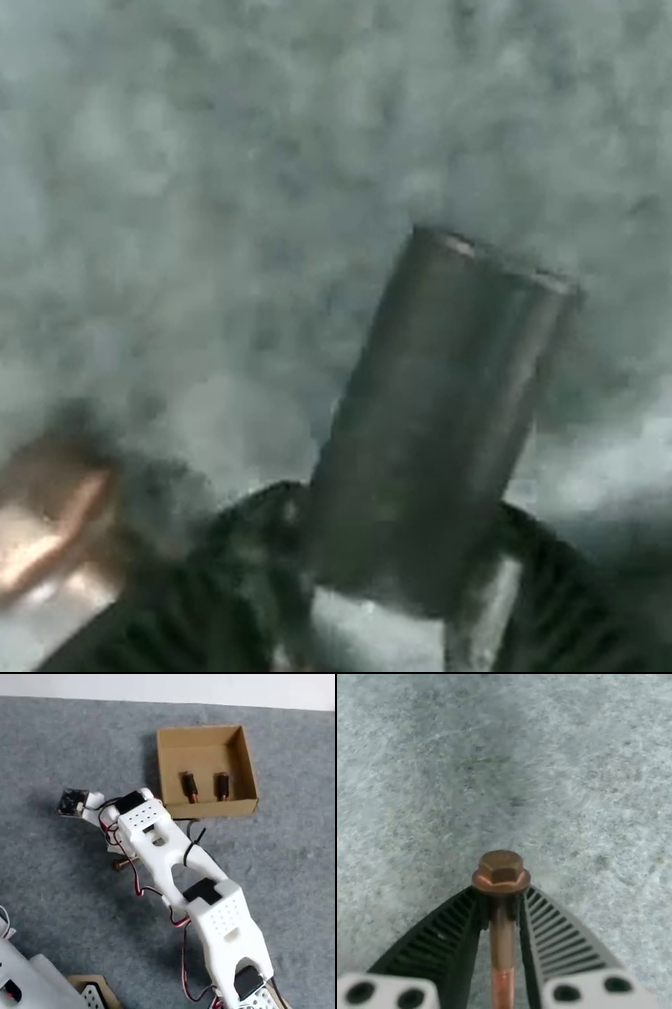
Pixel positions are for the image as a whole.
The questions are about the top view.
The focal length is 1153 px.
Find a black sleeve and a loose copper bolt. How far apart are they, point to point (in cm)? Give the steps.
Black sleeve: at (434, 409), depth ≈ 10.7 cm
Loose copper bolt: at (50, 521), depth ≈ 11.3 cm
Offset in the image plane ≈ 3.9 cm
Depth offset = 11.3 − 10.7 = 0.6 cm
Distance = √(offset in the image plane² + depth offset²) = √(3.9² + 0.6²) = 3.9 cm
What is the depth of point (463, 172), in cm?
12.0
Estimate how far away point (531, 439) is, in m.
0.13
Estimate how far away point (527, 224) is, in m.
0.12
